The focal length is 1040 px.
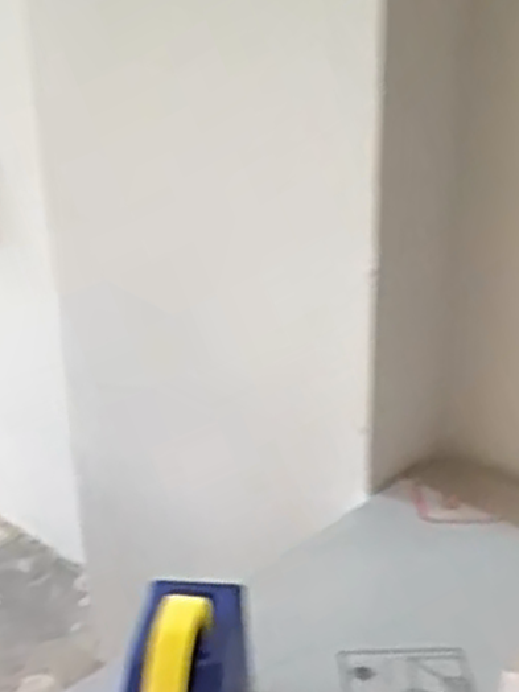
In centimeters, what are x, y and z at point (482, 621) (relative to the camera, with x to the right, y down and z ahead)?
(16.5, 20.3, 75.1)

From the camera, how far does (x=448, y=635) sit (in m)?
0.751

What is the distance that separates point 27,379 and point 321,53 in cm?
81.0

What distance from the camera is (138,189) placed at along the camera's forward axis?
1.454 meters

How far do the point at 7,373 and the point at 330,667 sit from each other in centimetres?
116.0

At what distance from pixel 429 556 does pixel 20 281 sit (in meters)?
0.947

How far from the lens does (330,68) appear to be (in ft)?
4.224

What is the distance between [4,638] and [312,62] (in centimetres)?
86.1

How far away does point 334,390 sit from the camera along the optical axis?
6.134ft

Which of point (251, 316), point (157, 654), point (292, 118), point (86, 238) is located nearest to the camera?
point (157, 654)

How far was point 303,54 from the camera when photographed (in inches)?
49.60

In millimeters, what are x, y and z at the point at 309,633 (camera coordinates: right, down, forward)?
(38, 219, 774)

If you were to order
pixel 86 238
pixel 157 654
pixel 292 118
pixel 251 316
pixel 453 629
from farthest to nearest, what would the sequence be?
pixel 251 316 > pixel 86 238 > pixel 292 118 > pixel 453 629 > pixel 157 654

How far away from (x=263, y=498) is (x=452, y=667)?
51.78 inches

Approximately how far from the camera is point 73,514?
79.21 inches

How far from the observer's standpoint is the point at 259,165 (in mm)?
1465

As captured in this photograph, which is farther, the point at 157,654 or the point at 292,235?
the point at 292,235

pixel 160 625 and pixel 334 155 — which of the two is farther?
pixel 334 155

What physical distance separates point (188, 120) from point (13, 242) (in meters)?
0.327

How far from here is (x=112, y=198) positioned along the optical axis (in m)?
1.472

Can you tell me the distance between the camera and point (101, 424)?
1869 millimetres

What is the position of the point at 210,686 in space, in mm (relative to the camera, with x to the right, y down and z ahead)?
(-29, 204, 606)

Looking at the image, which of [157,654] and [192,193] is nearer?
[157,654]
